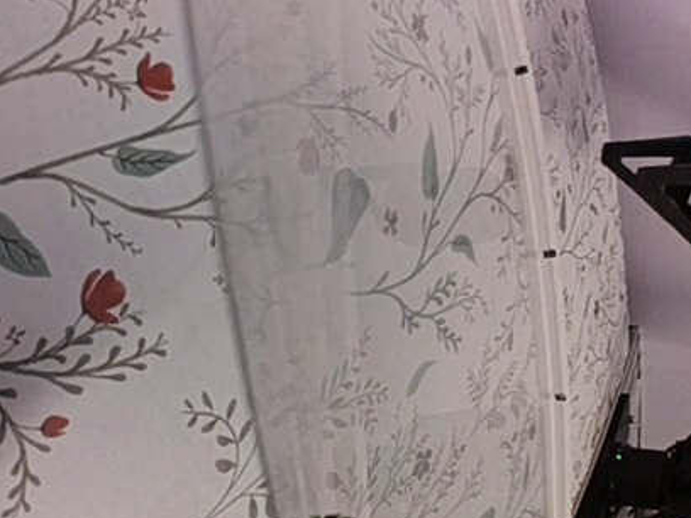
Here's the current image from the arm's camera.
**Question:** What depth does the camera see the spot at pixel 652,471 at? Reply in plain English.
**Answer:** The camera is separated from the spot at pixel 652,471 by 19.2 inches.

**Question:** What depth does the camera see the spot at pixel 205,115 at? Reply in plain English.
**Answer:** The camera is separated from the spot at pixel 205,115 by 5.5 inches.

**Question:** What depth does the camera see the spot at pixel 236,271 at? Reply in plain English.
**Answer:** The camera is separated from the spot at pixel 236,271 by 5.9 inches.

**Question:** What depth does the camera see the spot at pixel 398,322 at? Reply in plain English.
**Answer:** The camera is separated from the spot at pixel 398,322 by 8.4 inches.

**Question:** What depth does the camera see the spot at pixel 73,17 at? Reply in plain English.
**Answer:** The camera is separated from the spot at pixel 73,17 by 4.3 inches.

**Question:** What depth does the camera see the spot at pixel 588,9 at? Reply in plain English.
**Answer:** The camera is separated from the spot at pixel 588,9 by 21.0 inches.

